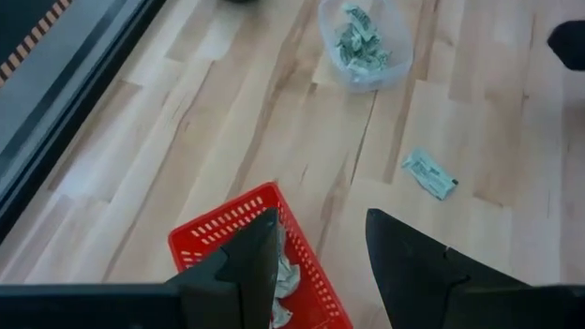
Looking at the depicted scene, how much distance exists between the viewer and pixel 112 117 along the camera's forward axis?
1.331ft

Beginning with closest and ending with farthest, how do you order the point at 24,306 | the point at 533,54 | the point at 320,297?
the point at 24,306
the point at 320,297
the point at 533,54

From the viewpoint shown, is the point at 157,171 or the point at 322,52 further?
the point at 322,52

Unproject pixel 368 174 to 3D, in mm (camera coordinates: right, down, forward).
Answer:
(88, 12, 350)

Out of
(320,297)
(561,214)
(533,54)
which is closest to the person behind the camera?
(320,297)

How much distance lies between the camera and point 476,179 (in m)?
0.339

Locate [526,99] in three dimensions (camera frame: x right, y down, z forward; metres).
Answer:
(0.293, -0.081, 0.375)

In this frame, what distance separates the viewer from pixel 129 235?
1.120 feet

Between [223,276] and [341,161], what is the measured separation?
30.8 cm

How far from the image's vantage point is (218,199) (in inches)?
13.84

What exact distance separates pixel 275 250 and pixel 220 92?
1.165 ft

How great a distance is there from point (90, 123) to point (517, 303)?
0.477 meters

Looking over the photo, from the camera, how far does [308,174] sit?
35.6 centimetres

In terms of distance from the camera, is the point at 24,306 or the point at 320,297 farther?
the point at 320,297

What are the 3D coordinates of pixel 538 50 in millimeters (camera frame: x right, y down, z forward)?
(331, -154, 402)

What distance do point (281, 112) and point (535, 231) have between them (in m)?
0.314

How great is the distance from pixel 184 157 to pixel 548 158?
1.411 feet

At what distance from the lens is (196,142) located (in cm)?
38.2

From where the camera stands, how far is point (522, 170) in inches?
13.36

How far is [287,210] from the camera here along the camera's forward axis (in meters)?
0.282

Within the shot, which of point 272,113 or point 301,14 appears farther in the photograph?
point 301,14

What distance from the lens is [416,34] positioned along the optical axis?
0.428 metres

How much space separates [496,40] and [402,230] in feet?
1.486
